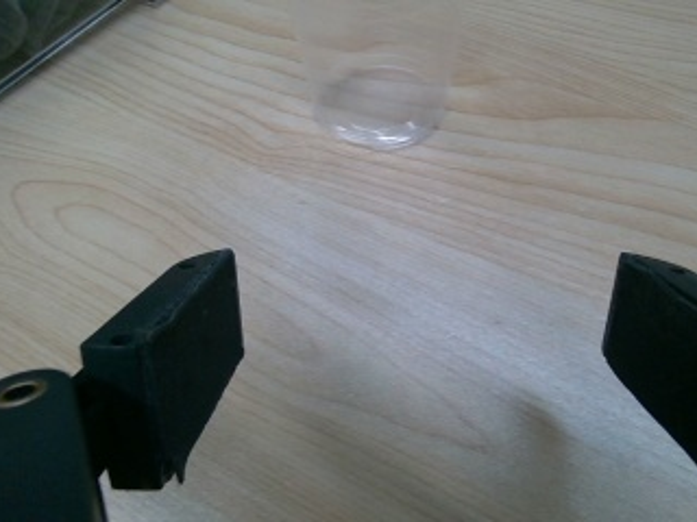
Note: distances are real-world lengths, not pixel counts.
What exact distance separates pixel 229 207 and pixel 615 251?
0.121 meters

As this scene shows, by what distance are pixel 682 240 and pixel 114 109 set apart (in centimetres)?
20.6

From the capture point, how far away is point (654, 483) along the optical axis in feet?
0.339

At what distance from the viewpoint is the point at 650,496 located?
102mm

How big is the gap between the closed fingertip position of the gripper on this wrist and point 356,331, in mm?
26

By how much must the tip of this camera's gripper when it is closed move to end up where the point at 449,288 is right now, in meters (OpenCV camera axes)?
(0.012, -0.001, 0.023)

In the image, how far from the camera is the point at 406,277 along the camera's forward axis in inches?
5.43

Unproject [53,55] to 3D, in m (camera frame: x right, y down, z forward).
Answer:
(-0.124, -0.087, 0.207)

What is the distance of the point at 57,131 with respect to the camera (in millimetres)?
184

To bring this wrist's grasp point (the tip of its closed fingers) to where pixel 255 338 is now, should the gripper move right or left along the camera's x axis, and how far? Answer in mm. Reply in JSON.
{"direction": "left", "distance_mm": 42}

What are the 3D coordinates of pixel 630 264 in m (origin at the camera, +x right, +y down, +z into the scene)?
(0.054, 0.001, 0.086)

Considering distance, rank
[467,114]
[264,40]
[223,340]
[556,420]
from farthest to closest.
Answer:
1. [264,40]
2. [467,114]
3. [556,420]
4. [223,340]

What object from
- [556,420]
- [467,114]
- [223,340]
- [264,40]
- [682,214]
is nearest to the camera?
[223,340]

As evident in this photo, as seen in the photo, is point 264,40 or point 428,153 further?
point 264,40

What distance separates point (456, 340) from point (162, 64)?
0.167m

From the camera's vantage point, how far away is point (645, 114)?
0.545ft

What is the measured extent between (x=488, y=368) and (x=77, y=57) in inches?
8.26

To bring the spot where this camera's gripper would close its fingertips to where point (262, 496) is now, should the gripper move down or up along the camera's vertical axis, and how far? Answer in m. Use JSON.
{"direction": "down", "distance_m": 0.046}

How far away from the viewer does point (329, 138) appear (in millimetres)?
171

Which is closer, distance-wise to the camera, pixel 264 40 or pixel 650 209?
pixel 650 209

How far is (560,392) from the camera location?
116mm

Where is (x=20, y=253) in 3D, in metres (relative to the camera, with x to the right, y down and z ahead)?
(-0.102, -0.002, 0.154)

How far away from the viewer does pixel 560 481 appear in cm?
10.6

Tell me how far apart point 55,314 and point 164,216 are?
0.042 meters

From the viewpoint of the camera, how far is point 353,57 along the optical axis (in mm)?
152

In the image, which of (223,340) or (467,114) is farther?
(467,114)

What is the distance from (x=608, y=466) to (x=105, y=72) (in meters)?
0.226
